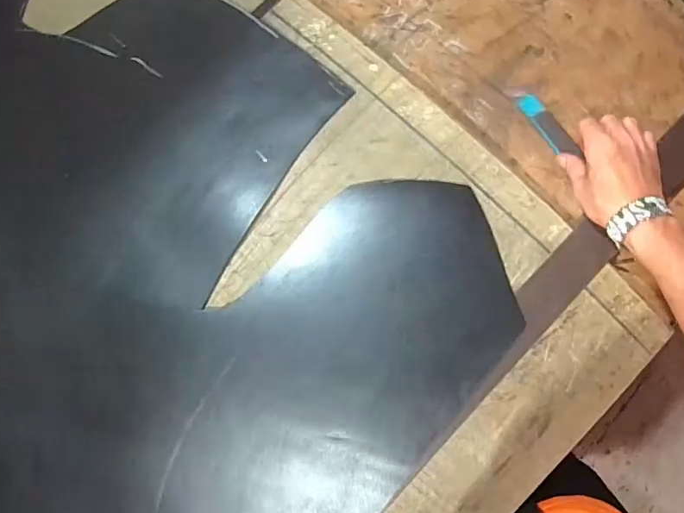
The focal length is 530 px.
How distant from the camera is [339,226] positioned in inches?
20.57

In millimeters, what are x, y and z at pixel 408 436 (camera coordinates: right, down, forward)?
(61, 173, 491)

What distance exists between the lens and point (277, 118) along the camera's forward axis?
0.539 metres

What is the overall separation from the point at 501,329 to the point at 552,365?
6.2 cm

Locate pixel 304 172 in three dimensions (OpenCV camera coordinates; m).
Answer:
(-0.040, -0.084, 0.530)

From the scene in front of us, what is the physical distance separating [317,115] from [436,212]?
16.0 centimetres

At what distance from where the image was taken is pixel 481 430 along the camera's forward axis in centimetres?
48.2

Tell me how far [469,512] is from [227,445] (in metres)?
0.259

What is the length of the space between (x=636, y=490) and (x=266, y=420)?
1192 mm

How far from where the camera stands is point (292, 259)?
20.68 inches

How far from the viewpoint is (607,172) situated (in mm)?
418

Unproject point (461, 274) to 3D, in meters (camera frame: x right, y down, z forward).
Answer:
(0.115, 0.017, 0.499)

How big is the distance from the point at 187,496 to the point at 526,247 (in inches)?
17.36

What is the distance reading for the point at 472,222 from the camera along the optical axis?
503 mm

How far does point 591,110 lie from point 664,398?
3.359 ft

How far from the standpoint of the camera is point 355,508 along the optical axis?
49.0cm

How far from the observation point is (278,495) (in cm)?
50.7

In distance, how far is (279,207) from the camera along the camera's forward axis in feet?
1.740
